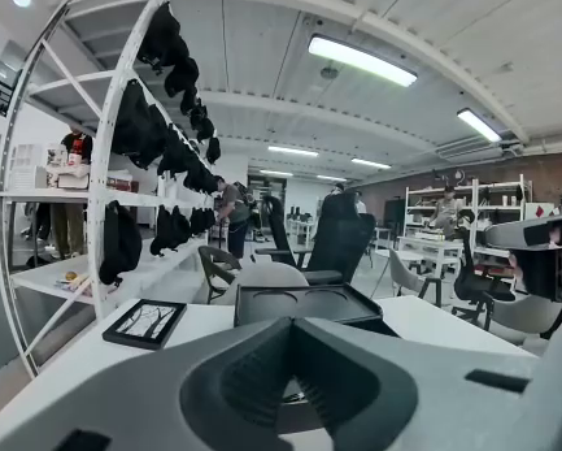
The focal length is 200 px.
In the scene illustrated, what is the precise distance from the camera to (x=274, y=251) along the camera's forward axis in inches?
52.13

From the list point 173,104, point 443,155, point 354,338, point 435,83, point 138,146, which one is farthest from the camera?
point 443,155

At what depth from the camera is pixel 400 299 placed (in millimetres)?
503

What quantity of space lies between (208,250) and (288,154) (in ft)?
11.738

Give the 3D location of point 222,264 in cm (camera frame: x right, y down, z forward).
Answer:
(-51.8, 34.5, 168.3)

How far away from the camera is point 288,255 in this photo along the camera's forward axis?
4.571 ft

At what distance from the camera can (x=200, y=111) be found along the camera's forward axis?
1270 millimetres

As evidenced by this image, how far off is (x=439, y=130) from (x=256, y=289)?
14.618 feet

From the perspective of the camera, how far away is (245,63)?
206.0 cm

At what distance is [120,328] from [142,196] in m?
0.600

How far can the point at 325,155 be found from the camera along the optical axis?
14.869ft

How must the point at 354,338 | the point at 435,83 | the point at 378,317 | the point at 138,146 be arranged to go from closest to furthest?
the point at 354,338 → the point at 378,317 → the point at 138,146 → the point at 435,83

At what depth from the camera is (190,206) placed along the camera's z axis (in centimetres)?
145.1

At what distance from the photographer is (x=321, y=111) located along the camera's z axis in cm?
303.5

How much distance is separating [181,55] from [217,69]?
2072 millimetres

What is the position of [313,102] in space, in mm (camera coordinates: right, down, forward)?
(523, -2032, 2875)

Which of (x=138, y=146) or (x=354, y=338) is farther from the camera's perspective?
(x=138, y=146)

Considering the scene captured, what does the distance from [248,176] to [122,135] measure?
4.244 m

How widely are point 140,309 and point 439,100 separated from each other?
12.278 ft

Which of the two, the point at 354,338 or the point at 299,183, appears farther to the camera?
the point at 299,183

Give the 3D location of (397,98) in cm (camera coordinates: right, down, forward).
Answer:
(173.7, -191.3, 234.9)

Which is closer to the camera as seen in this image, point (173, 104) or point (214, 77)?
point (173, 104)

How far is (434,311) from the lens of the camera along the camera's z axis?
1.359 feet
